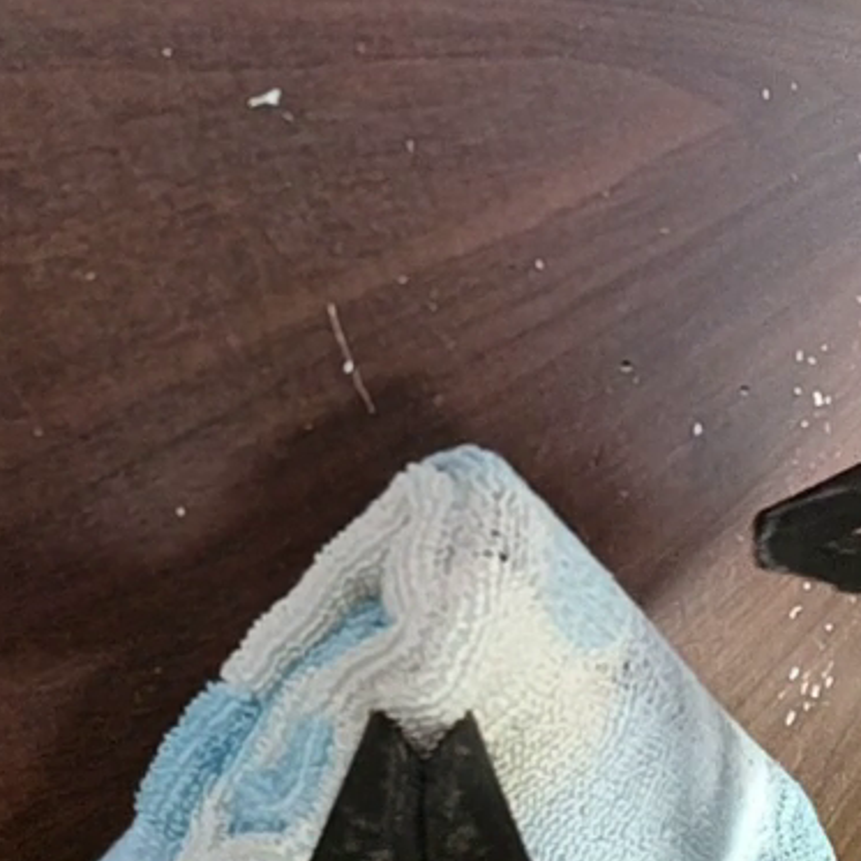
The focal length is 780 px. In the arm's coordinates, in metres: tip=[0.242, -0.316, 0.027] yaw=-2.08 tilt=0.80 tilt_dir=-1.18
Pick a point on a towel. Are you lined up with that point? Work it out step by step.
Towel: pixel (455, 601)
Spot straight below the gripper: (337, 700)
Gap right in the picture ≈ -0.001 m
Gap up in the picture ≈ 0.021 m
Picture right, in the arm's axes = (cos(yaw), sin(yaw)) = (cos(-2.08), sin(-2.08)) = (-0.487, -0.873)
Picture up, in the arm's axes = (-sin(yaw), cos(yaw)) = (0.873, -0.487)
Move = gap right × picture right + gap up × picture up = -0.001 × (-0.487, -0.873) + 0.021 × (0.873, -0.487) = (0.019, -0.009) m
Target = tip + move = (0.242, -0.316) + (0.019, -0.009) = (0.261, -0.325) m
Distance to move = √(0.019² + (-0.009)²) = 0.021 m
Lined up (within 0.02 m)? 0.021 ≥ 0.02, so no
